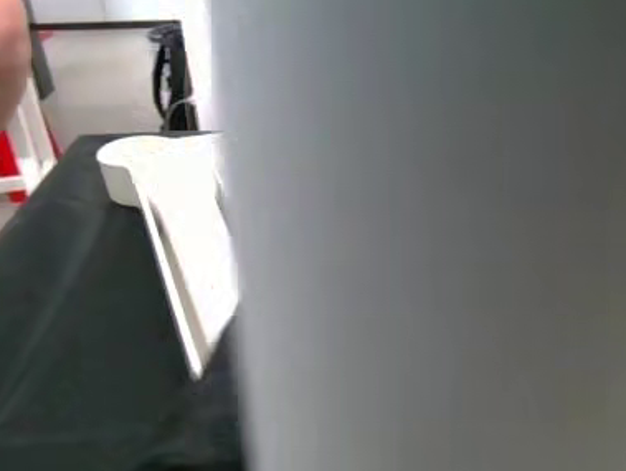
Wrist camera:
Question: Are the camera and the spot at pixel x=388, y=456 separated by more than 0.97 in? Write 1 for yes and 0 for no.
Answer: 1

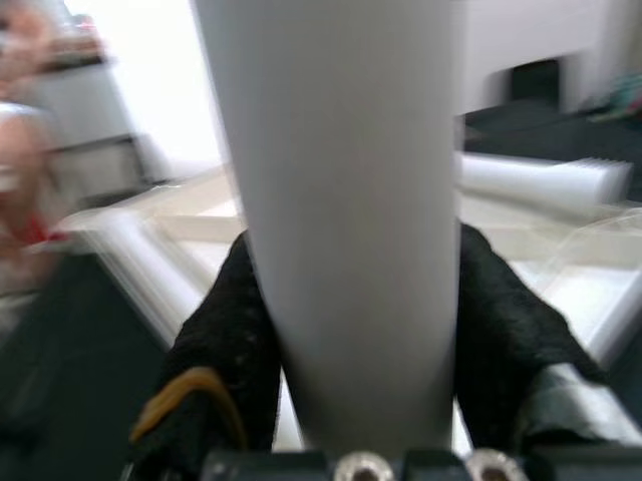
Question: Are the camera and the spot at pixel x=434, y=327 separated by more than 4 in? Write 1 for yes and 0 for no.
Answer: 0

